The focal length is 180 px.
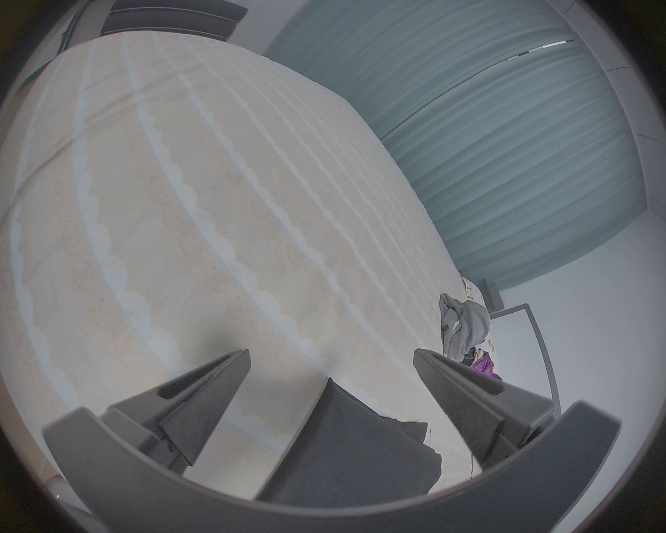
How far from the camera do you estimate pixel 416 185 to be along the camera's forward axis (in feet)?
4.192

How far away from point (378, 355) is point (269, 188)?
0.243m

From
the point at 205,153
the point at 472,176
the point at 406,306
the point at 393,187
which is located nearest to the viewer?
the point at 205,153

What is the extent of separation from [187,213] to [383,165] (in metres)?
0.746

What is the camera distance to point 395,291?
0.305 m

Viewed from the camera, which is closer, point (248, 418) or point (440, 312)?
point (248, 418)

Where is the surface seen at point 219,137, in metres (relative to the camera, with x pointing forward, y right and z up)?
(0.160, -0.131, 0.150)

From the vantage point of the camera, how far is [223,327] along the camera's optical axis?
11.1 cm

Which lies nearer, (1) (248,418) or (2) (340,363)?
(1) (248,418)

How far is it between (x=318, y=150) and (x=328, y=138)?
0.097m

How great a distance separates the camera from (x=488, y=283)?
135.3 cm

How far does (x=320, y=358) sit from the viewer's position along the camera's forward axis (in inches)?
6.14

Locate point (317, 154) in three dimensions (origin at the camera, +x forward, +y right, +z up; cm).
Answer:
(29.9, -2.6, 20.7)

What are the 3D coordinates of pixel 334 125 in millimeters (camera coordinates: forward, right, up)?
(455, 6, 424)

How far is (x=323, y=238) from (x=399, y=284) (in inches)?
7.40

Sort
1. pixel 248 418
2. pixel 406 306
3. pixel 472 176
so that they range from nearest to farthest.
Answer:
pixel 248 418 → pixel 406 306 → pixel 472 176

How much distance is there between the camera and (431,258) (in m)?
0.609

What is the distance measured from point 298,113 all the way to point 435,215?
53.61 inches

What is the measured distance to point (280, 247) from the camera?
0.171 meters

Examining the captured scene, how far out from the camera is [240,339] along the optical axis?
0.116 m

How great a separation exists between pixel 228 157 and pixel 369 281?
0.780 feet

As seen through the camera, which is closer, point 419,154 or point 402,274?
point 402,274

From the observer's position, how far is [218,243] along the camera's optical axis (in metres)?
0.129
